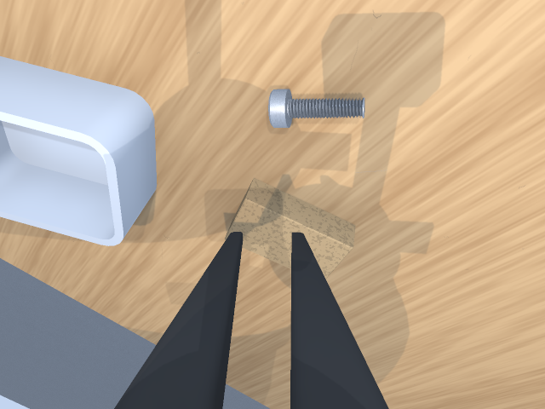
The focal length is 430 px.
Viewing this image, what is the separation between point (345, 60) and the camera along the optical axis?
241 mm

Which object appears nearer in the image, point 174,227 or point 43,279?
point 174,227

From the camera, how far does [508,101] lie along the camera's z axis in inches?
9.32

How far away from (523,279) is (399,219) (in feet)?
0.351

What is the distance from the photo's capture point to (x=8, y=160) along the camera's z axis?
0.339 m

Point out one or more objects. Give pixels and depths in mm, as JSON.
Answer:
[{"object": "box", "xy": [283, 216], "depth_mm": 296}, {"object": "bin", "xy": [69, 168], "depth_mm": 342}, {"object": "bolt", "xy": [309, 108], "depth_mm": 248}]

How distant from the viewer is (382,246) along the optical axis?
329 mm

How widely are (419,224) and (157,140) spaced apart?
198 mm

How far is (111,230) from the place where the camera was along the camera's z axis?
0.311 m

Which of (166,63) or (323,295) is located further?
(166,63)

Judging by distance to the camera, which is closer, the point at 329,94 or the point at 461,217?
the point at 329,94

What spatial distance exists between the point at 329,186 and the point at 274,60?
9.7 cm

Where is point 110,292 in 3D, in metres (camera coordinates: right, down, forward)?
(-0.175, 0.095, 0.459)

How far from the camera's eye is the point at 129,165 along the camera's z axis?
0.899 ft

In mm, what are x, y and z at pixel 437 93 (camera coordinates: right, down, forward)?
(94, -63, 242)

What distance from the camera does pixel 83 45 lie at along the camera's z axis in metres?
0.270

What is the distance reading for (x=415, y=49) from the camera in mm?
229

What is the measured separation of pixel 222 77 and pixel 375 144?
10.5cm
